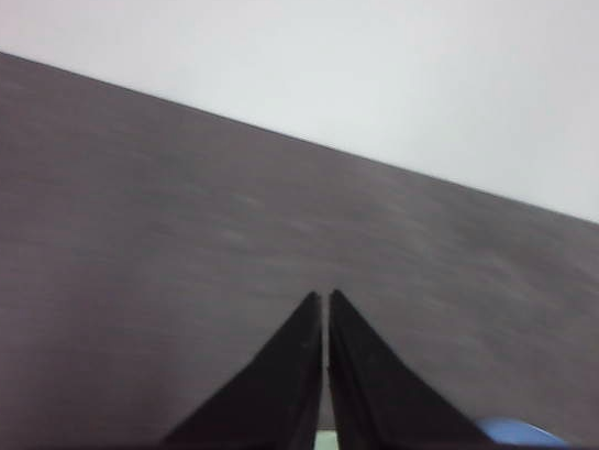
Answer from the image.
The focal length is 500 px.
Query: How far to the left or right of where the gripper is pointing is the plate at (x=520, y=431)? Roughly is fine. Use a full sentence.
Result: The left-right offset of the plate at (x=520, y=431) with respect to the end effector is 18 cm right.
Query: Question for the scene: gripper goes 50 cm ahead in its facing direction — is the plate at (x=520, y=431) still beyond it? Yes or no?
Result: no
Query: In the tool frame, what's the up/down move from the current aim to the plate at (x=520, y=431)? Roughly is fine. Use a full sentence.
Result: Looking through the wrist camera, the vertical separation between the gripper's forward line and the plate at (x=520, y=431) is 31 cm down.
